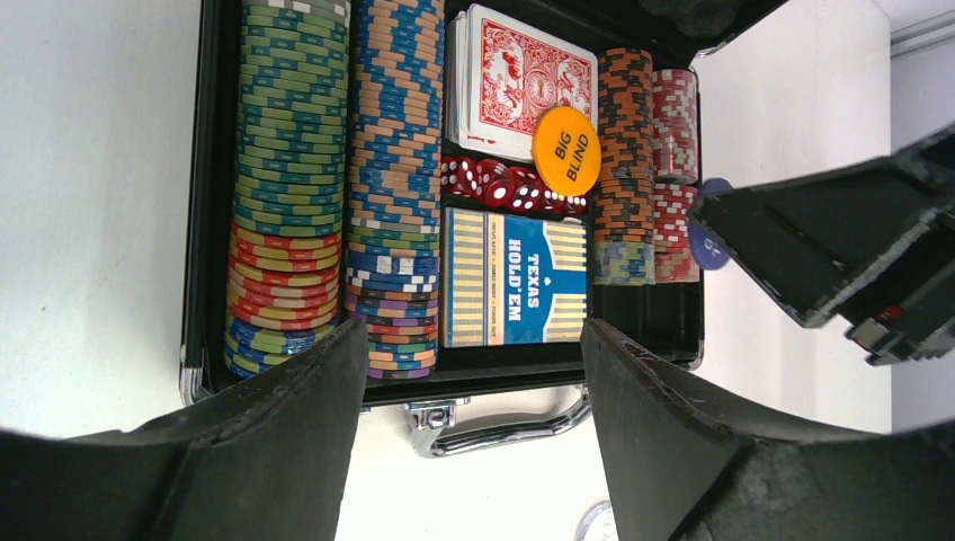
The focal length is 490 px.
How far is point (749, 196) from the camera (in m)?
0.208
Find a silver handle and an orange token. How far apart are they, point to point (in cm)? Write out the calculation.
Silver handle: pixel (433, 414), depth ~ 21.5 cm
Orange token: pixel (565, 145), depth ~ 26.3 cm
Offset across the image ~ 14.8 cm
Depth offset = 26.3 - 21.5 = 4.8 cm
Distance = sqrt(offset across the image**2 + depth offset**2) = sqrt(14.8**2 + 4.8**2) = 15.6 cm
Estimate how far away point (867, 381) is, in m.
0.570
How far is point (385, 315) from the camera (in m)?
0.190
